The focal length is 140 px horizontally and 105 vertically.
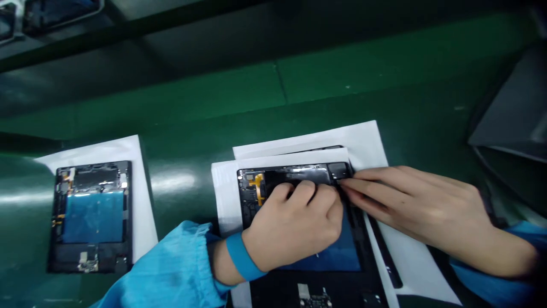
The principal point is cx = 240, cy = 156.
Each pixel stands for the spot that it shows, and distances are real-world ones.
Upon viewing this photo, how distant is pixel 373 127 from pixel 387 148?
0.073 metres

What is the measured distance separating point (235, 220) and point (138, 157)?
0.726 feet

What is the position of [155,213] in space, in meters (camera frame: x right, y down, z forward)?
(-0.143, 0.127, 0.233)

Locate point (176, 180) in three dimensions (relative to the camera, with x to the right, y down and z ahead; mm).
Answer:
(-110, 56, 238)

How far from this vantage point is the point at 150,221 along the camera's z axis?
8.94 inches

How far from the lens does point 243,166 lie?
21.4 cm

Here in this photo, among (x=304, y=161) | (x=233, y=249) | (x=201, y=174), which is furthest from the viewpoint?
(x=201, y=174)

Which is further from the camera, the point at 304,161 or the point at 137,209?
the point at 137,209

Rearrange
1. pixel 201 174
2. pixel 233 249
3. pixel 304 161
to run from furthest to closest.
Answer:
pixel 201 174 → pixel 304 161 → pixel 233 249

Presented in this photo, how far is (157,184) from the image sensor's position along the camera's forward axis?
24.3cm

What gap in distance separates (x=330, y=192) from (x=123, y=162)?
332 mm

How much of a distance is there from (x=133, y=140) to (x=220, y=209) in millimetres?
228

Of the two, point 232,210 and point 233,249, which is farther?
point 232,210

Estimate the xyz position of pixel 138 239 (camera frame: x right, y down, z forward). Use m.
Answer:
(-0.167, 0.181, 0.226)

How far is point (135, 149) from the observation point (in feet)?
0.830

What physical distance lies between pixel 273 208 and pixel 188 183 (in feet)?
0.490

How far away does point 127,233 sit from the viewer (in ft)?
0.756

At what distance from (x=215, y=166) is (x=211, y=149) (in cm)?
3.9

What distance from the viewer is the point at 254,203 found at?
202 mm

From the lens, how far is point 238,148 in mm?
222

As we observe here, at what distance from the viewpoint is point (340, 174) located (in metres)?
0.192

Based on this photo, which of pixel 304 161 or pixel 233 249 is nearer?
pixel 233 249

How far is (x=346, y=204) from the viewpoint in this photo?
0.185 m
